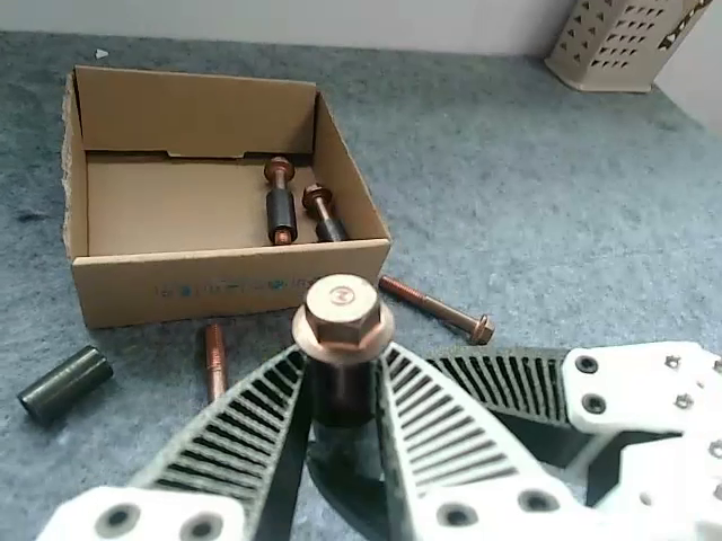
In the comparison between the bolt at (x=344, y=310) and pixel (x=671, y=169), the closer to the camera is the bolt at (x=344, y=310).
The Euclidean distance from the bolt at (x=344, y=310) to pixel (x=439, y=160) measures 34.1 centimeters.
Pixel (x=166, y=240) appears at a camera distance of 29.5 centimeters.
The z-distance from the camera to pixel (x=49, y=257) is 27.1 centimeters.
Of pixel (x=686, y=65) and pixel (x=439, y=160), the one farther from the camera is pixel (x=686, y=65).
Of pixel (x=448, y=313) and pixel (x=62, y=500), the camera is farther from pixel (x=448, y=313).
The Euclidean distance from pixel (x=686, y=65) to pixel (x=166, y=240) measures 80.1 centimeters.
